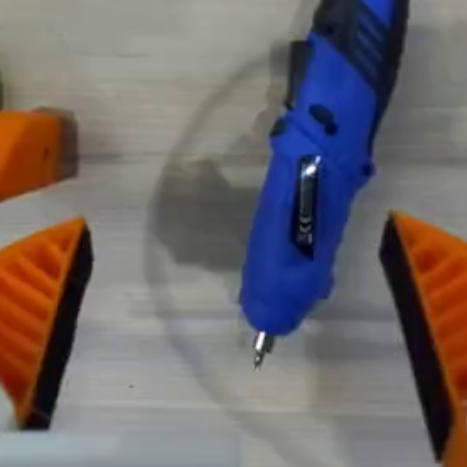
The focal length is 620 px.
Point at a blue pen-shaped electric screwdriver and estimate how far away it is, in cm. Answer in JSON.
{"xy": [344, 59], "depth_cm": 29.6}
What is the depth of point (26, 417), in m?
0.117
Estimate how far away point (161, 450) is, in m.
0.097
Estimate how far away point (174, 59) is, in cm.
33.9
